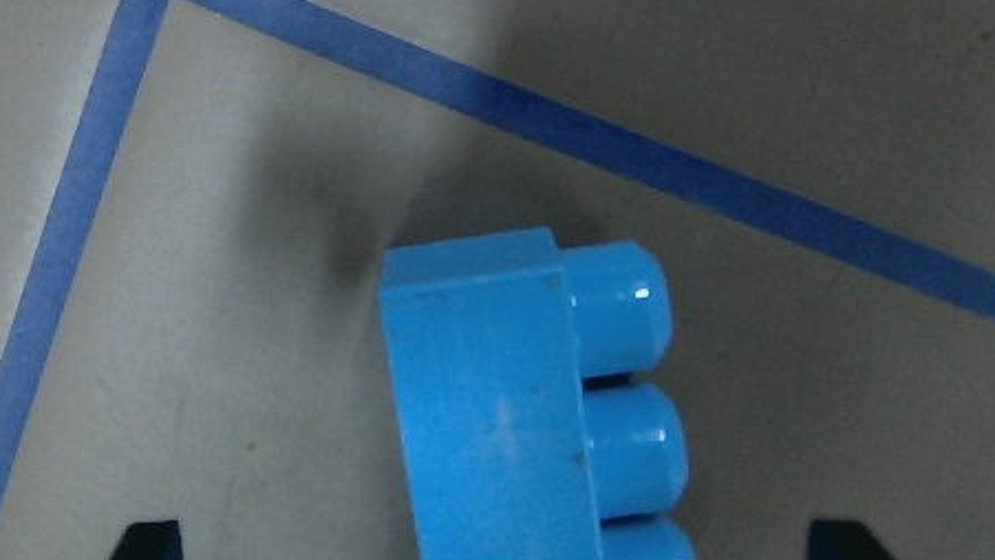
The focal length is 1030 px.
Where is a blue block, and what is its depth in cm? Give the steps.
Location: (541, 479)
Endpoints: (409, 483), (684, 446)
Size in the image = sqrt((684 - 409)**2 + (483 - 446)**2) = 277 px
True size ~ 5.3 cm
Distance from the camera = focal length * true size / size in the image = 1030 * 5.3 / 277 = 19.7 cm
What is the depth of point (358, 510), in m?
0.237
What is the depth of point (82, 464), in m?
0.240
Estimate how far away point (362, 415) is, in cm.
23.3
